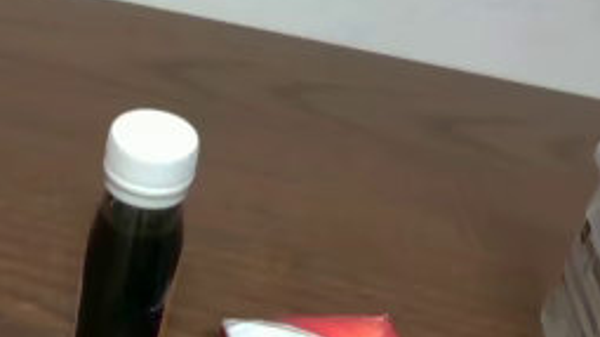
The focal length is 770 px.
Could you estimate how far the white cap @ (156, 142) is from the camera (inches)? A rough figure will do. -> 9 inches
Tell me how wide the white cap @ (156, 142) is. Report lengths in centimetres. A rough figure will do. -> 3 centimetres
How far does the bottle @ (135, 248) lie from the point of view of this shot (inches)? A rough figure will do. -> 10 inches
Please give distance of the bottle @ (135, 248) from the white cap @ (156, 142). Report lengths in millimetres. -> 37 millimetres
